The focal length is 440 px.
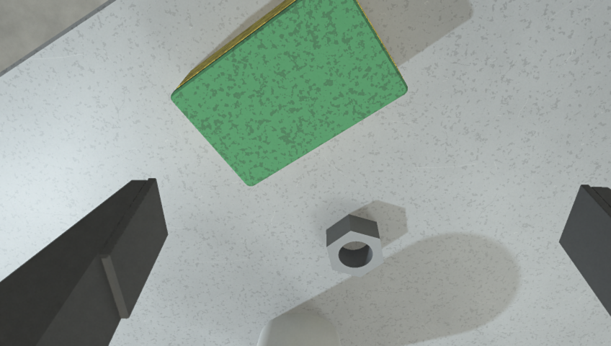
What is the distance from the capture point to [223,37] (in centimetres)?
21.9

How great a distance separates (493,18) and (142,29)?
6.75 inches

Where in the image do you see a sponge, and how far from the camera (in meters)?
(290, 85), 0.193 meters

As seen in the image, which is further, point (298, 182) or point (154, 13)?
point (298, 182)

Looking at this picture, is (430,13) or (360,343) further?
(360,343)

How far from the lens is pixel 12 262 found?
0.298 meters

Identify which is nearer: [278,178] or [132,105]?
[132,105]

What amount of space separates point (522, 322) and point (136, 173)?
0.283 metres

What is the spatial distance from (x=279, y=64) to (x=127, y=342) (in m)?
0.261

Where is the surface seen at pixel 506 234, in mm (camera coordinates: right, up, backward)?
(126, -39, -276)

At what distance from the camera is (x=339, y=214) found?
10.68 inches

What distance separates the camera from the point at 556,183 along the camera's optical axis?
256 millimetres

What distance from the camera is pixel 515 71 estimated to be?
0.734 feet

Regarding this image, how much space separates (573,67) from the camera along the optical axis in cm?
22.2

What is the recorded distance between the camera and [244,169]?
215 millimetres

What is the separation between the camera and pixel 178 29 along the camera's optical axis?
0.217 metres

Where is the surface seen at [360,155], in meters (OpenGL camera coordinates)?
(0.031, 0.010, -0.250)

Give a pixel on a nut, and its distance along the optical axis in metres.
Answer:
(358,256), 0.278 metres

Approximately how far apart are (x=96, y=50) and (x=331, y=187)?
146 mm
